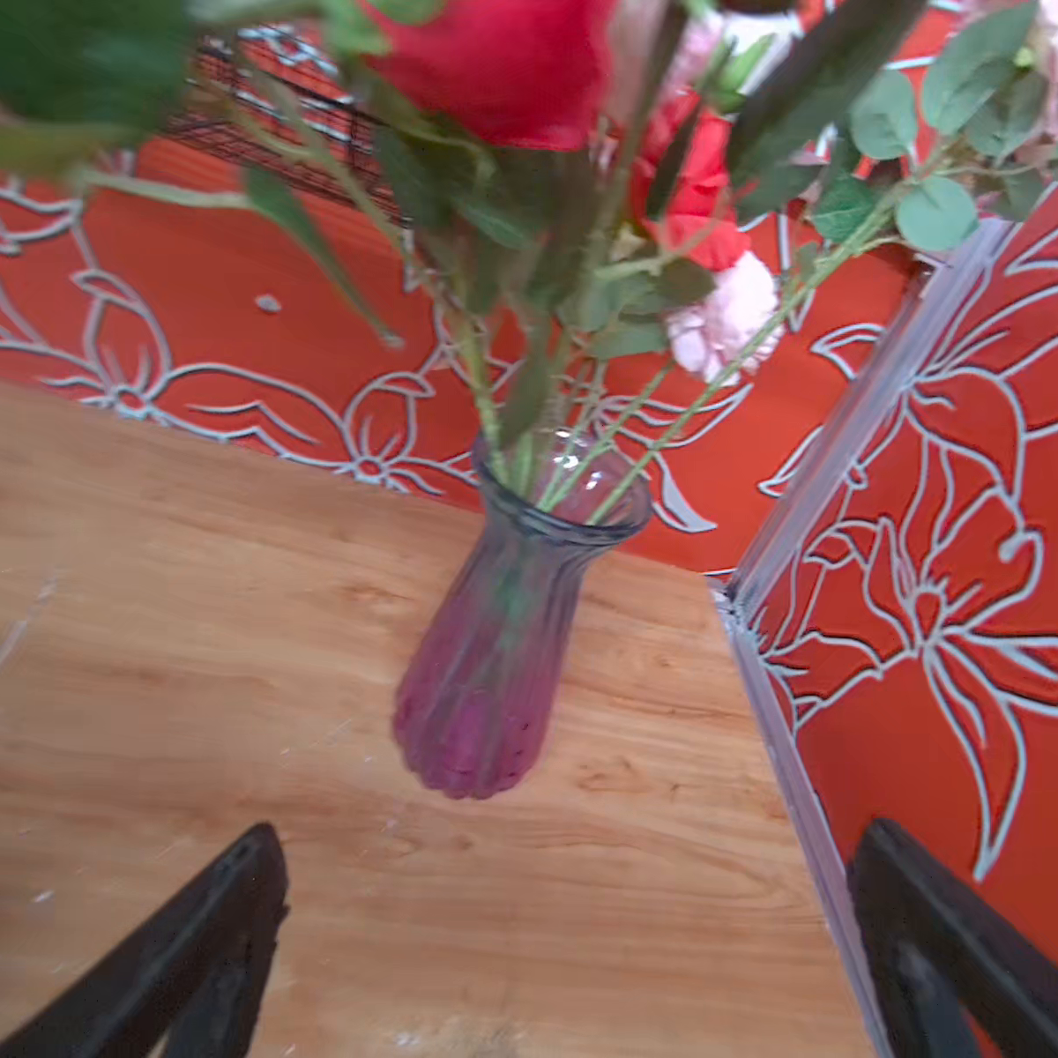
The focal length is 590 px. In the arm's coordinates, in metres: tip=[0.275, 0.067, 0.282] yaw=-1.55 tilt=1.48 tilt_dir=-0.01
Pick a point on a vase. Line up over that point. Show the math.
Vase: at (476, 692)
Where the gripper would land: below the image
Error right in the image ~ 0.007 m
Error up in the image ~ 0.194 m
Image right, in the arm's axes = (cos(yaw), sin(yaw)) = (cos(-1.55), sin(-1.55)) = (0.021, -1.000)
Image up, in the arm's axes = (-sin(yaw), cos(yaw)) = (1.000, 0.021)
Move = error right * image right + error up * image up = 0.007 * (0.021, -1.000) + 0.194 * (1.000, 0.021) = (0.194, -0.003) m
Goal = tip + move = (0.275, 0.067) + (0.194, -0.003) = (0.469, 0.064) m
Distance to move = sqrt(0.194**2 + (-0.003)**2) = 0.194 m
Lined up before moving (within 0.02 m)? 0.194 >= 0.02, so no
